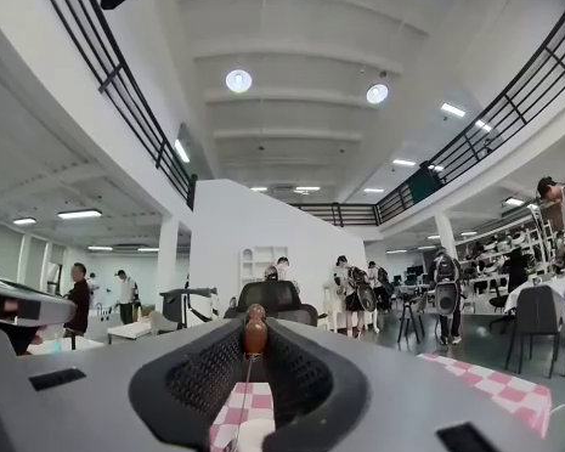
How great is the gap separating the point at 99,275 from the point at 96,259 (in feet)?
2.27

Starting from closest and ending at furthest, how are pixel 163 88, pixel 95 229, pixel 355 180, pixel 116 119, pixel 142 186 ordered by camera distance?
pixel 116 119 < pixel 142 186 < pixel 163 88 < pixel 95 229 < pixel 355 180

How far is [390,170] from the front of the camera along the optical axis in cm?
896.2

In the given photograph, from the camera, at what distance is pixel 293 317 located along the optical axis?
1.05 metres

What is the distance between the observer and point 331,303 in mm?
4135

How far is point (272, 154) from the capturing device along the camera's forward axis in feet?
27.05

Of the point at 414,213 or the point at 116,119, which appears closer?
the point at 116,119

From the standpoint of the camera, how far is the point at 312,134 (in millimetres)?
7306

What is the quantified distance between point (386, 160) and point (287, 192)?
5444 mm

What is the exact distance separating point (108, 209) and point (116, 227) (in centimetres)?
146.2

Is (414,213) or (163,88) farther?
(414,213)

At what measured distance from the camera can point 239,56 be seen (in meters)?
4.05

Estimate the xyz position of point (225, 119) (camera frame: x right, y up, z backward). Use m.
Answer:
(-2.062, 4.074, -6.173)

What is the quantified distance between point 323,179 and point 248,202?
6.75 metres

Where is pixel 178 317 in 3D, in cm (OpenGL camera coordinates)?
(-156.5, -143.4, -235.8)

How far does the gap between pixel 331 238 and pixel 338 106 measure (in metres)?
4.99

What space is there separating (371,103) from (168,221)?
7.81 metres

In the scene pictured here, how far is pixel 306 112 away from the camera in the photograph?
6.34m

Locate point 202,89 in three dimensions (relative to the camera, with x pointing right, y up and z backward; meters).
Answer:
(-2.460, 4.513, -4.797)

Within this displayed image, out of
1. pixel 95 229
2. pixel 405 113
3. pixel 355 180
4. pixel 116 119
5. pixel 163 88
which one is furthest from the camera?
pixel 355 180

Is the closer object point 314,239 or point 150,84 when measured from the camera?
point 150,84

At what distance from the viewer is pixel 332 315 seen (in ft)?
13.08

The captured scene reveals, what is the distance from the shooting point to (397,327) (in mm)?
4168
